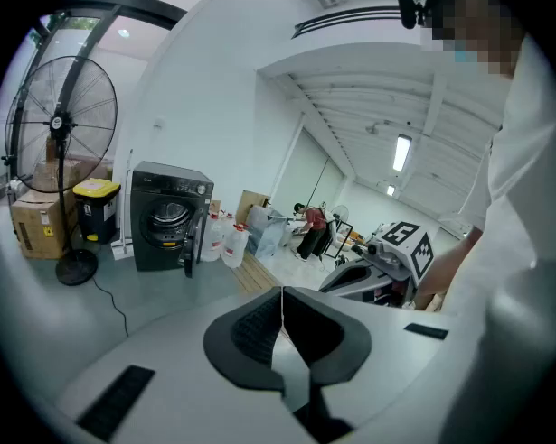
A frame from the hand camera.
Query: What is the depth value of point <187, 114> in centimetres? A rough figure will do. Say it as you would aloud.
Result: one hundred nine centimetres
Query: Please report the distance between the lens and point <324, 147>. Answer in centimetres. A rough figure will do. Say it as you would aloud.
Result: three hundred three centimetres
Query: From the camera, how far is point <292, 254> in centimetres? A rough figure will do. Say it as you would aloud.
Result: two hundred eighty-four centimetres
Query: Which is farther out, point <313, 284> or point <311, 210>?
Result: point <311, 210>
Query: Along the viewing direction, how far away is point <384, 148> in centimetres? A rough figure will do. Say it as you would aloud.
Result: two hundred seven centimetres
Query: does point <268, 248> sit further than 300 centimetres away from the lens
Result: no
